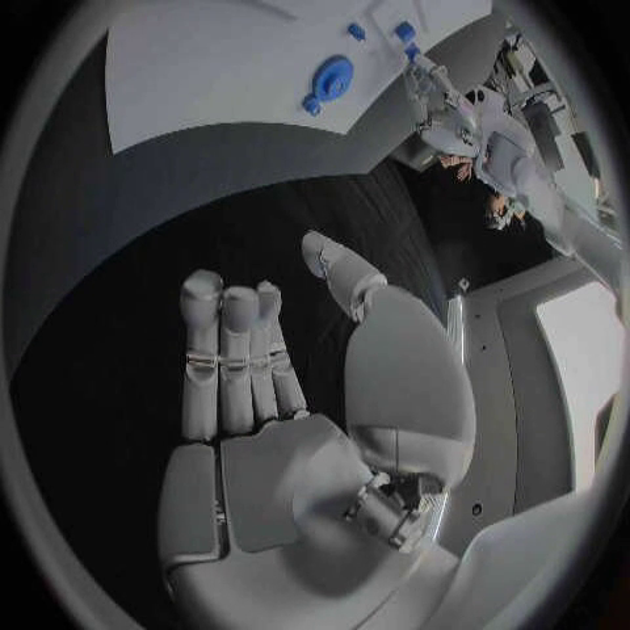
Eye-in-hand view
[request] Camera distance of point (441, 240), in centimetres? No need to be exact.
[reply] Approximately 248 cm
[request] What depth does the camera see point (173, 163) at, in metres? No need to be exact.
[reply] Approximately 0.14 m
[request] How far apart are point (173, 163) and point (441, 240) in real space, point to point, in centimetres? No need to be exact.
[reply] Approximately 351 cm
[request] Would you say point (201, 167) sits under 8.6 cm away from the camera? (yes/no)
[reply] No
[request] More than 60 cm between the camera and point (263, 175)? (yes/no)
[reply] No
